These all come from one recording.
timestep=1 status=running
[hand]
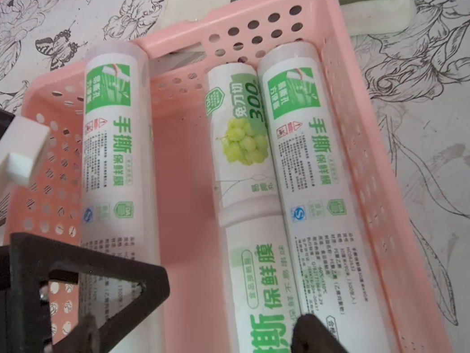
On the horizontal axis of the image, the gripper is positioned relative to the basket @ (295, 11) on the left.
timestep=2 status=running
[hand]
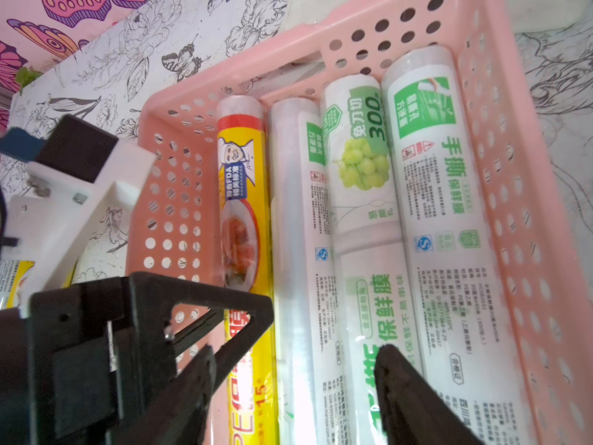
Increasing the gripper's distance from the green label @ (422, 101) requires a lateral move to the left.
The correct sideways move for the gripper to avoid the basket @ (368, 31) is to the left.
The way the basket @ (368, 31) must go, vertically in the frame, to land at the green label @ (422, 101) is down.
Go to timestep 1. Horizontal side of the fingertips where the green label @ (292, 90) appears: right
